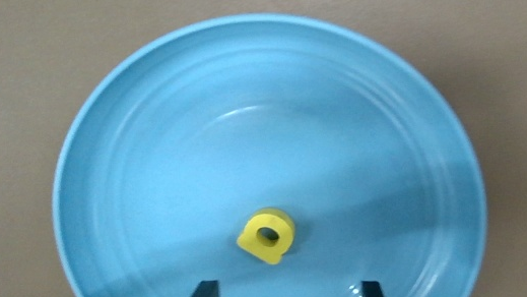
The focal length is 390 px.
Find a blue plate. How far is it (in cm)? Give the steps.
Position in the image: (138, 136)
Edges: (53, 202), (485, 202)
Apparent size = 485 - 53 = 432 px
Real size: about 19.1 cm
Distance = focal length * real size / apparent size = 390 * 19.1 / 432 = 17.2 cm
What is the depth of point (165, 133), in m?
0.184
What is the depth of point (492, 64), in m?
0.184
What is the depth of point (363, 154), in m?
0.186
